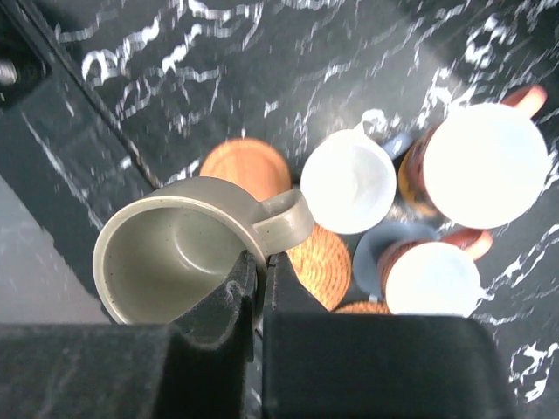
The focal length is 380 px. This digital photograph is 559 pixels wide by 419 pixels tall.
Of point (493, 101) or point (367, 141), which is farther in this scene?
point (493, 101)

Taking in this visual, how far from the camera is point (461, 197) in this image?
0.834ft

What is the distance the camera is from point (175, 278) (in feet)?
0.564

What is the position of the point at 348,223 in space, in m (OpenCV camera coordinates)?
(0.051, 0.010, 0.278)

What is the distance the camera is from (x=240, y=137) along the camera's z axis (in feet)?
1.200

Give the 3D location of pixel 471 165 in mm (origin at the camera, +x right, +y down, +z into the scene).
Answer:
(129, -30, 252)

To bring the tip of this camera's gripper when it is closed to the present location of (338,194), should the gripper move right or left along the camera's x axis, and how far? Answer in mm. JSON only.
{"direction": "right", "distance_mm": 49}

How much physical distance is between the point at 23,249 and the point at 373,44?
0.404 meters

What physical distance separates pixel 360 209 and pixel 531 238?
20.0cm

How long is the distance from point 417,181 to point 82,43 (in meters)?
0.336

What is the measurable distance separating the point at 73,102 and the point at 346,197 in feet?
0.941

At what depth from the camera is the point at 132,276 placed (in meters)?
0.155

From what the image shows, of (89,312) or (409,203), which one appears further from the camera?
(89,312)

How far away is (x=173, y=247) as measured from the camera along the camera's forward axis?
0.174m

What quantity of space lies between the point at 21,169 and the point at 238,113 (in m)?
0.228

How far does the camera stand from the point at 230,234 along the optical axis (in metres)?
0.171

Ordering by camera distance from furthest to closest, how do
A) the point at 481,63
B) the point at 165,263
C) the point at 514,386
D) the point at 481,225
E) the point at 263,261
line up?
the point at 514,386 → the point at 481,63 → the point at 481,225 → the point at 165,263 → the point at 263,261

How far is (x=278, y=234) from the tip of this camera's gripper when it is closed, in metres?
0.019

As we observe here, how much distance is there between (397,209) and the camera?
361 millimetres

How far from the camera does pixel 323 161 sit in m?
0.273

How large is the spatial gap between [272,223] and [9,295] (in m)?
0.394

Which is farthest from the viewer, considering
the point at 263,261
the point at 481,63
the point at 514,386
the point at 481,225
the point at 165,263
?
the point at 514,386

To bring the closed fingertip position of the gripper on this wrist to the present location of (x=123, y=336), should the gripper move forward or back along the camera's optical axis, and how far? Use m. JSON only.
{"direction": "back", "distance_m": 0.116}

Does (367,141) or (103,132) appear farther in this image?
(103,132)

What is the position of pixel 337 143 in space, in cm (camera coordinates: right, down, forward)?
(4.2, -4.7, 27.0)

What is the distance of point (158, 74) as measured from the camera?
1.200 ft

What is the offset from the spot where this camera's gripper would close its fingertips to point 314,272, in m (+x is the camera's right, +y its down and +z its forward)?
(0.039, 0.042, 0.217)
